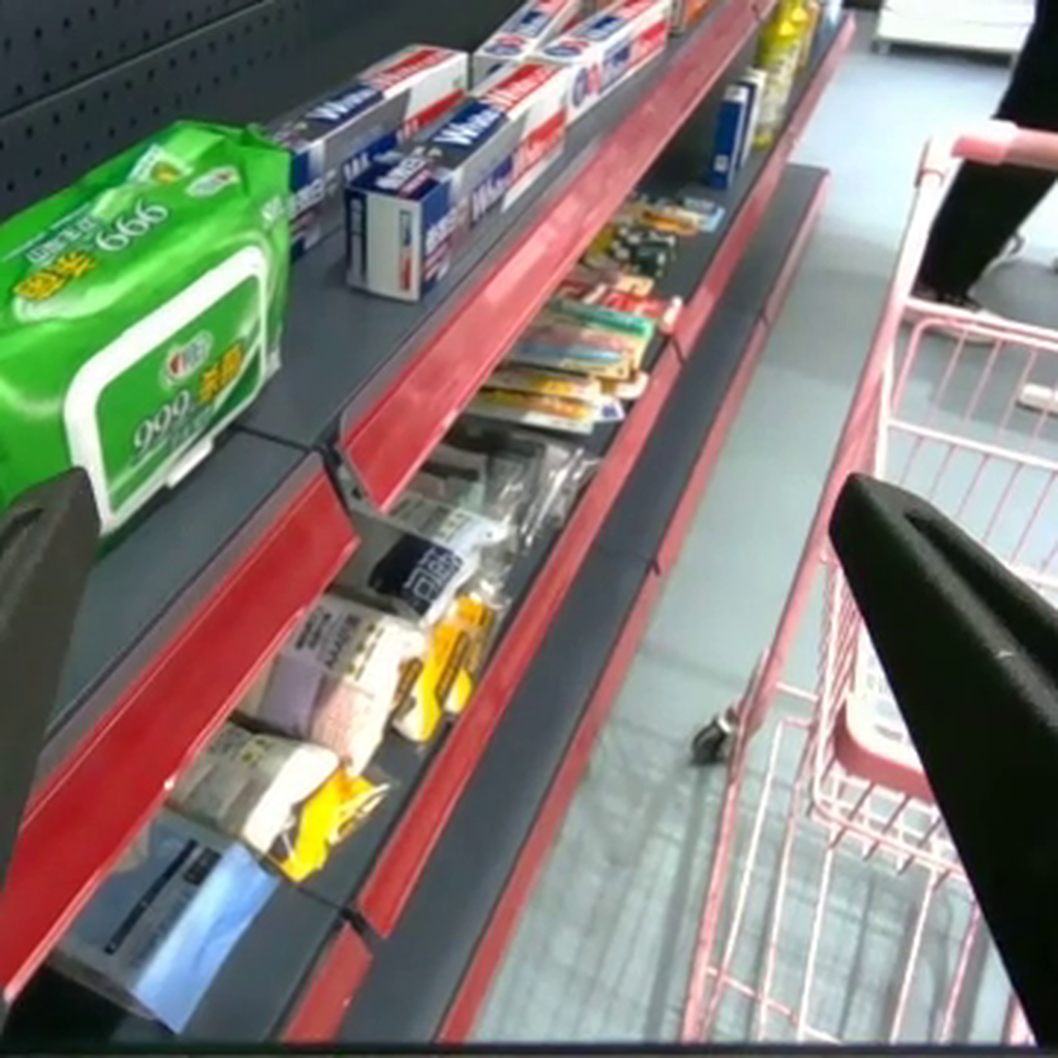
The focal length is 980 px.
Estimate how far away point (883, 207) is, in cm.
253.0
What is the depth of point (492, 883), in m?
1.117
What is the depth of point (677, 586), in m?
1.577
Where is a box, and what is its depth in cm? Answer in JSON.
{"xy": [430, 192], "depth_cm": 48.3}
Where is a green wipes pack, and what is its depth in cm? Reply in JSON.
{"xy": [69, 351], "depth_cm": 31.1}
